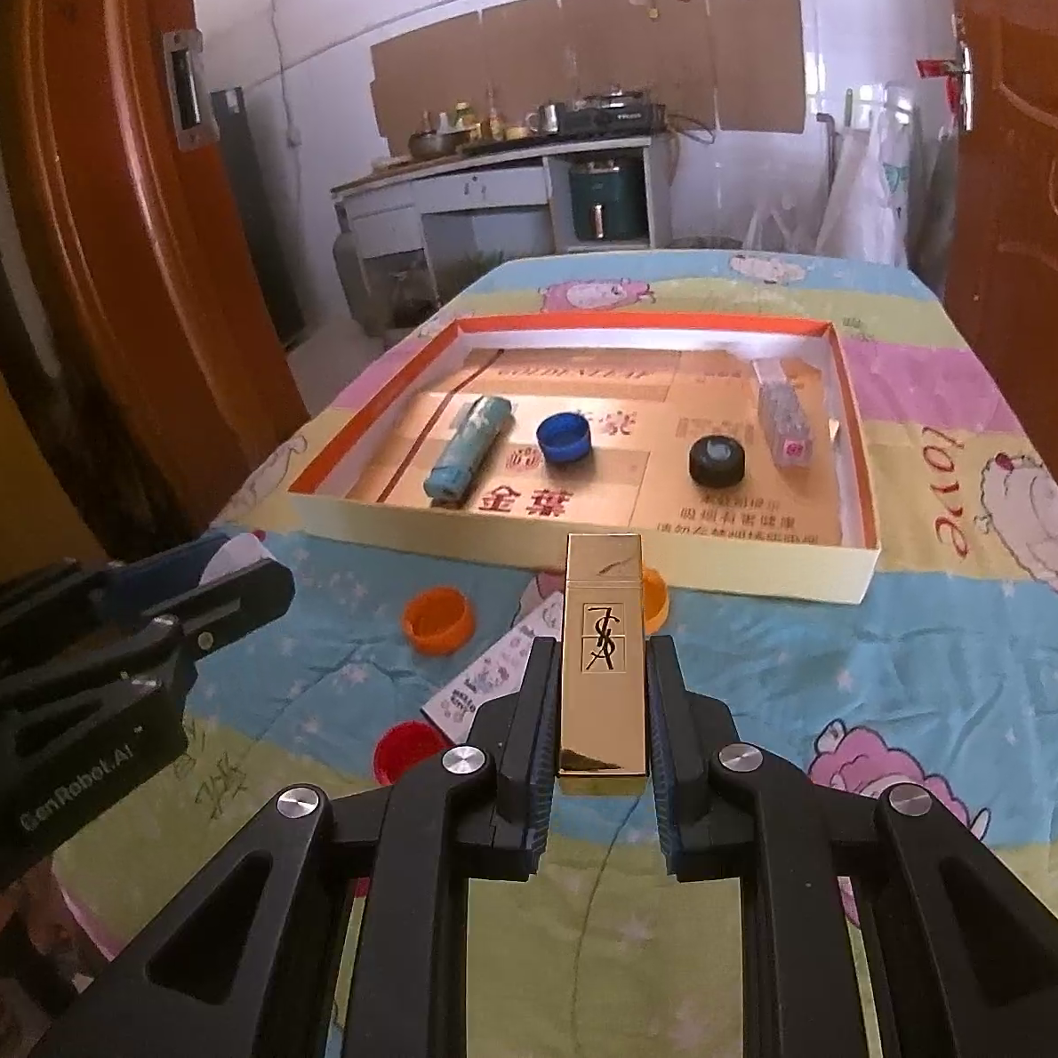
Question: Seen from the camera, does the teal lighter have to move closer or farther to get over to the upright gold lipstick case located at <605, 588>?
A. farther
B. closer
Answer: B.

Question: Which way does the teal lighter have to go in the picture to reach the orange cap located at <437, 621>? Up or down?
A. down
B. up
Answer: A.

Question: The spot occupied by the upright gold lipstick case located at <605, 588> is where the blue cap located at <565, 439> needs to end up; what move in the camera's left/right, up/down and forward/back directions gets it there?
A. right by 23 millimeters, down by 57 millimeters, back by 182 millimeters
B. left by 23 millimeters, up by 57 millimeters, back by 182 millimeters
C. right by 23 millimeters, up by 57 millimeters, back by 182 millimeters
D. left by 23 millimeters, down by 57 millimeters, back by 182 millimeters
Answer: A.

Question: The upright gold lipstick case located at <605, 588> stays put while the black cap located at <717, 461> is moved to it. Is that move closer to the camera or farther from the camera?
A. farther
B. closer
Answer: B.

